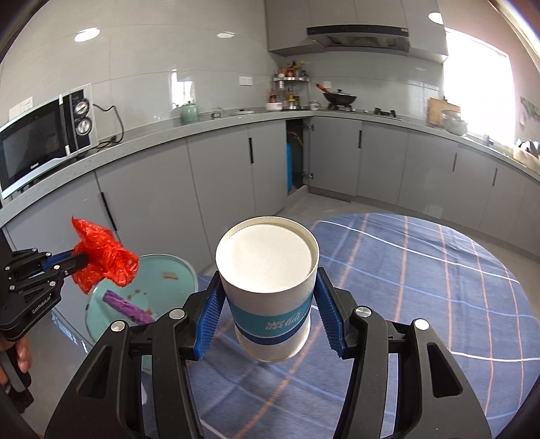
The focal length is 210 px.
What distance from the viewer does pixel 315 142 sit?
1717 mm

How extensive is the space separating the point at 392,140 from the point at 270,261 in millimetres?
1689

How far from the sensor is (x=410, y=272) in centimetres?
27.2

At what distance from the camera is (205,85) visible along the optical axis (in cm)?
131.6

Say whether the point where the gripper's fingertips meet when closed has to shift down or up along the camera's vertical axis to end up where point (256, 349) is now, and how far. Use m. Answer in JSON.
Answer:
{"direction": "down", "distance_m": 0.050}

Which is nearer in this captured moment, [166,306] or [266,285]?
[266,285]

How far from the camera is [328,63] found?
1.707 m

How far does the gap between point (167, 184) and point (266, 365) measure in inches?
30.06

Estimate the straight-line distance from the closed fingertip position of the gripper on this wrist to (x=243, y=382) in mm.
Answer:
127

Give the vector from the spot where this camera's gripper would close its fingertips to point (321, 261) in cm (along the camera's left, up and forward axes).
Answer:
(-8.3, -2.6, 18.0)

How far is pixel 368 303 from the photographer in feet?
0.783

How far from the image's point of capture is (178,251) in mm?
895

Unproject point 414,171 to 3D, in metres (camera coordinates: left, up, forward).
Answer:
(-1.172, 0.397, 1.310)

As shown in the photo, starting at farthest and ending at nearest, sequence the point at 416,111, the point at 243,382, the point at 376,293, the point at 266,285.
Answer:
the point at 416,111 → the point at 376,293 → the point at 243,382 → the point at 266,285

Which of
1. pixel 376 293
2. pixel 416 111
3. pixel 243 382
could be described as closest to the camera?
pixel 243 382

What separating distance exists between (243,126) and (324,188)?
110.8 cm

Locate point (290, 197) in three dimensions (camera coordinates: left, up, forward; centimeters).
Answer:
(-20.1, 20.2, 172.9)

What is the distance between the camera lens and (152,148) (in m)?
0.653

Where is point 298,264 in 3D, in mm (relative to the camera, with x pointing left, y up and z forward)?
(-15, -21, 98)

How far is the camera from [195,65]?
117.0 centimetres

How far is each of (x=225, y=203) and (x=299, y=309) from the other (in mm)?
1018

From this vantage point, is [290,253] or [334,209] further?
[334,209]

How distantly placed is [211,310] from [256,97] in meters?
2.125

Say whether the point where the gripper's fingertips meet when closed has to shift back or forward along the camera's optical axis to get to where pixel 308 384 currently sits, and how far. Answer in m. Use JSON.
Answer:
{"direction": "forward", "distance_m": 0.028}

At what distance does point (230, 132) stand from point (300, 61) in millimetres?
1701

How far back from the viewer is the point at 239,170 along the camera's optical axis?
3.589ft

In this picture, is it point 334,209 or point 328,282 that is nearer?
point 328,282
